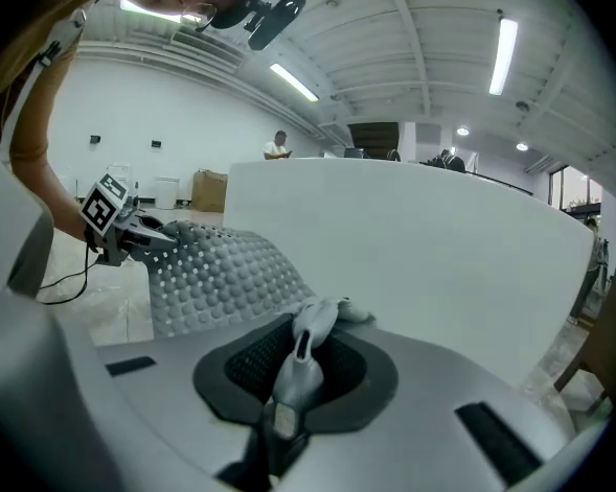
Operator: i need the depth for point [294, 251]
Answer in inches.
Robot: 20.4 inches.
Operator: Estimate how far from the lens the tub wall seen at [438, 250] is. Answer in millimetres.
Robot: About 284 millimetres from the camera.
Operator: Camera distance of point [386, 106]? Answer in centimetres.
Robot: It's roughly 238.6 centimetres from the lens.
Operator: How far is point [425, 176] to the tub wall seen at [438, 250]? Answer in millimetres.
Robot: That's roughly 160 millimetres.
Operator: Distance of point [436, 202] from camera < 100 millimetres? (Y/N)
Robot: N
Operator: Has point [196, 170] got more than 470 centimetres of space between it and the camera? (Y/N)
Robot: N
